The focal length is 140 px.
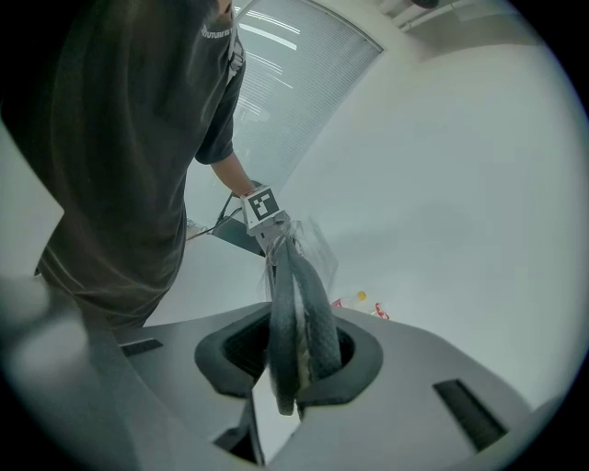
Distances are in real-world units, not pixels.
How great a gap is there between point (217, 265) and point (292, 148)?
1033mm

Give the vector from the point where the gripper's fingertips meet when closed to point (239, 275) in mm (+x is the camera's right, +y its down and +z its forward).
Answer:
(-187, 96, 354)

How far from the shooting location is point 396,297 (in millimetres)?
319

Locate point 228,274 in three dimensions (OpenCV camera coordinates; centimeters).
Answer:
(-22.2, 13.9, 43.3)

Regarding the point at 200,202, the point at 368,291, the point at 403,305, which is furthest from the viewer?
the point at 200,202

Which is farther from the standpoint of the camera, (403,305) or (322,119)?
(322,119)

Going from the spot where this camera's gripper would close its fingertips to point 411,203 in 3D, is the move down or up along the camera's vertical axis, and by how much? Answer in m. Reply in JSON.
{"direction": "up", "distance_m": 0.151}

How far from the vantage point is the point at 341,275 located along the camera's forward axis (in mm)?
529

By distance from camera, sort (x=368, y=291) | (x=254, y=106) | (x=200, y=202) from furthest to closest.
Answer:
(x=200, y=202) → (x=254, y=106) → (x=368, y=291)

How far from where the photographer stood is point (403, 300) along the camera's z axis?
298 millimetres

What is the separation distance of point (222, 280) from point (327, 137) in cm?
111.6

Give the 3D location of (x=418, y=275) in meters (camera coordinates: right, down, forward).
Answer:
(0.330, 0.113, 0.291)

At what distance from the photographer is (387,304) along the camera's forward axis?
331 mm

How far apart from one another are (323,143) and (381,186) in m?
0.676

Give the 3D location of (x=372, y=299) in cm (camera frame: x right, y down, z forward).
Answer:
(24.2, 20.7, 37.8)

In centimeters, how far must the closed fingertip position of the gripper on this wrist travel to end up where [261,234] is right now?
21.9

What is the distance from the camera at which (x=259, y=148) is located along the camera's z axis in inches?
40.22

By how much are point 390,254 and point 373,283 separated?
0.110 meters

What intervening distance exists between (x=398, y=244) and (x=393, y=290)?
144 mm

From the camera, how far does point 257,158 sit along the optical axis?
3.504 feet

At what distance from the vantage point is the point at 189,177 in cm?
100.2

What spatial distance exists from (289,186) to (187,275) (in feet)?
3.364

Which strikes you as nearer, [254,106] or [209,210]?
[254,106]

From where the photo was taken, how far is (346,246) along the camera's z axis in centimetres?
55.6

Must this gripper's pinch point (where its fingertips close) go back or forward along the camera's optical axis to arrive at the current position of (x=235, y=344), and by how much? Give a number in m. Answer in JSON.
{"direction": "back", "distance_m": 0.053}

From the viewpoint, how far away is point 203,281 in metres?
0.361

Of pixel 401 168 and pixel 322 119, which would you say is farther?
pixel 322 119
